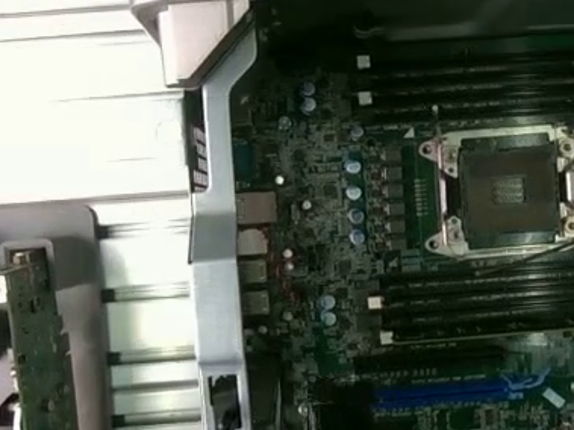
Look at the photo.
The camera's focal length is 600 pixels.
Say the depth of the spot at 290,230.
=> roughly 0.352 m
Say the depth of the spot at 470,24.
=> roughly 0.334 m
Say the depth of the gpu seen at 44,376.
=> roughly 0.317 m
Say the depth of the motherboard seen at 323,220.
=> roughly 0.353 m
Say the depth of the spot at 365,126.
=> roughly 0.351 m
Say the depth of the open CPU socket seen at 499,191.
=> roughly 0.349 m
